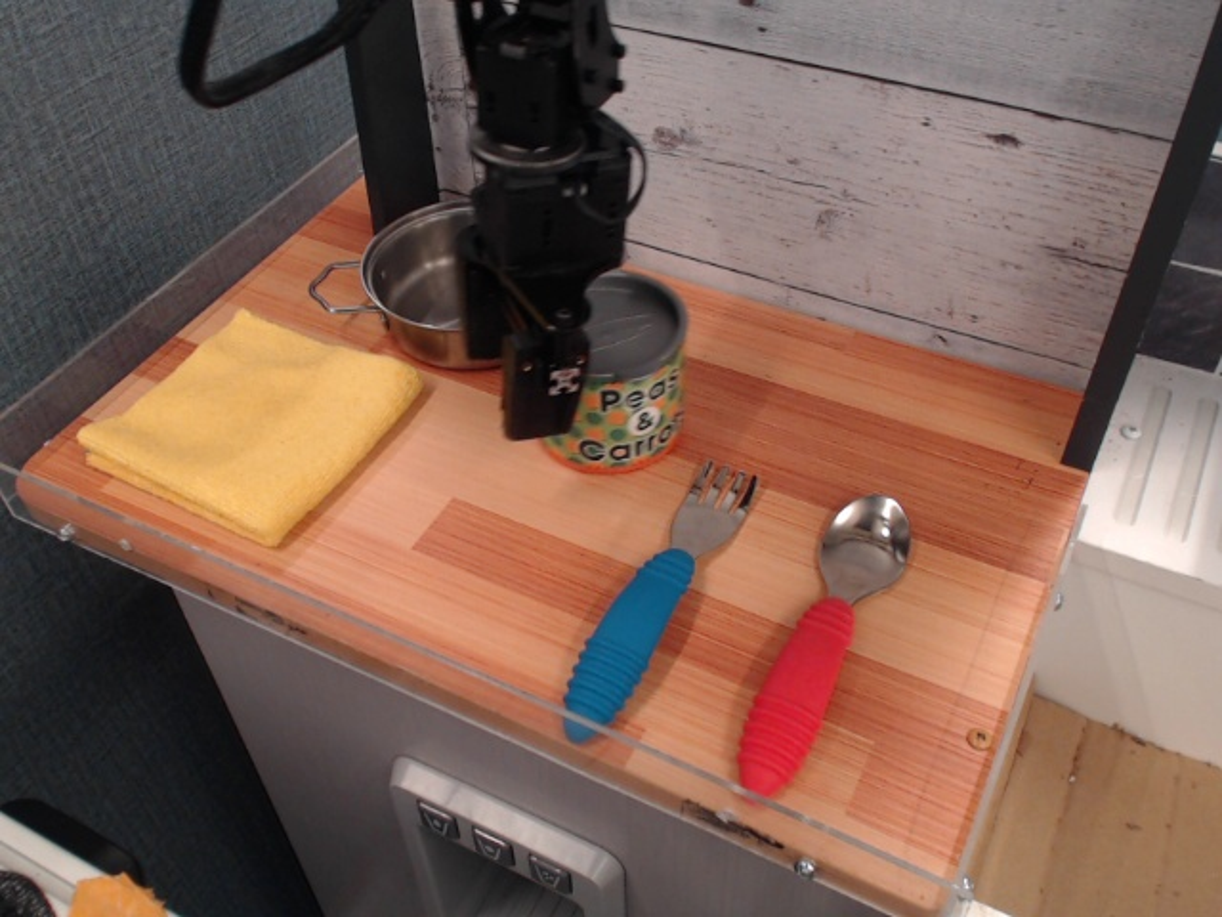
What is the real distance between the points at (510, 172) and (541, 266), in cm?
3.9
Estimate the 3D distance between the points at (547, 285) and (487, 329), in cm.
7.6
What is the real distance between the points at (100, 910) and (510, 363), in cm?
21.9
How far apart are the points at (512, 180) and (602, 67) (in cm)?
4.7
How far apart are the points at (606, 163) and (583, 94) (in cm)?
2.9
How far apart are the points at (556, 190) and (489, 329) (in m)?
0.094
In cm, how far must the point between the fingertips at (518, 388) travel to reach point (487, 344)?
2.9
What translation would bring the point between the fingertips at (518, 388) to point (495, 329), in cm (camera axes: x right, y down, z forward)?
-1.0, -2.5, 1.3
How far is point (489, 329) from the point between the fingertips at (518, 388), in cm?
3.0
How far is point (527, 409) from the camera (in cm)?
42.9
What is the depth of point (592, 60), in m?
0.371
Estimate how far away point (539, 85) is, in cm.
36.9
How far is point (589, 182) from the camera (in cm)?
39.9
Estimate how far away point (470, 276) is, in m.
0.456
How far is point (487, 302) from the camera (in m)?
0.467
